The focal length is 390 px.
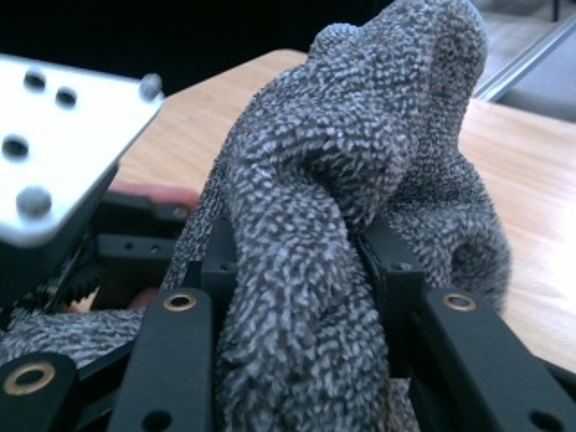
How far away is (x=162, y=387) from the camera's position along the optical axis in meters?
0.052

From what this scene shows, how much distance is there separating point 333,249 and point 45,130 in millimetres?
69

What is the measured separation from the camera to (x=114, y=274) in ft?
0.446

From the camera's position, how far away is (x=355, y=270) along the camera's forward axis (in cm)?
7.8

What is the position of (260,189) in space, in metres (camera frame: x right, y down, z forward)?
(-0.006, -0.005, 0.076)

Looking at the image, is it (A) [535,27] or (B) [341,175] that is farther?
(A) [535,27]

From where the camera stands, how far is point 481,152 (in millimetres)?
394

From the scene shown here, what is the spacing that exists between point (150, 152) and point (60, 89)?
1.110 feet

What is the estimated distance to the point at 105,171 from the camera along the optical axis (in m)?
0.088

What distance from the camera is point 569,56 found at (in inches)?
76.66

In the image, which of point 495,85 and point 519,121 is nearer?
point 519,121

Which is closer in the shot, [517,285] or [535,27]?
[517,285]

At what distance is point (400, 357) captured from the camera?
7.8cm

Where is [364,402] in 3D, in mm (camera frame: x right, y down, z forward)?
(12, 30, 64)

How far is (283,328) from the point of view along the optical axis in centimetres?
6.3

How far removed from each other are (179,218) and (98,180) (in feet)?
0.248

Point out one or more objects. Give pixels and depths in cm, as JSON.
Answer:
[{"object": "cloth", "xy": [350, 153], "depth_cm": 7.6}]

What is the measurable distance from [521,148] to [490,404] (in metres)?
0.409
